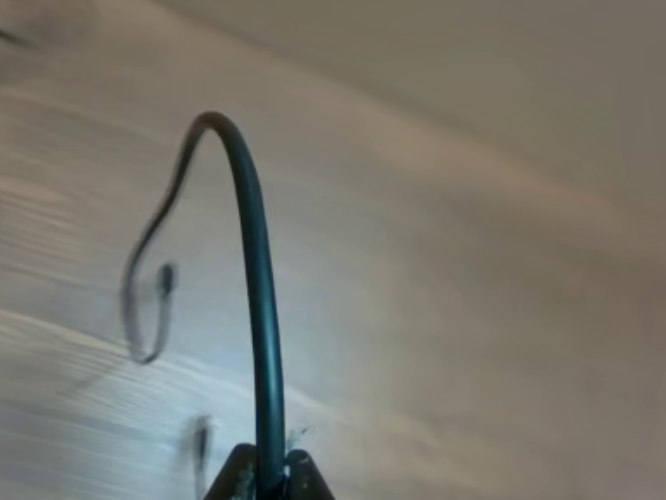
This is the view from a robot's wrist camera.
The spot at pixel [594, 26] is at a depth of 58 cm.
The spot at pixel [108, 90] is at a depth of 57 cm.
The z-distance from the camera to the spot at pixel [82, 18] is 58 cm.
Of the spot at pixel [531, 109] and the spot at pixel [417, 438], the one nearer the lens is the spot at pixel [417, 438].
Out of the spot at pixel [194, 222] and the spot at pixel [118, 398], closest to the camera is the spot at pixel [118, 398].
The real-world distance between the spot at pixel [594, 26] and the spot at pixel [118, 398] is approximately 58 cm.
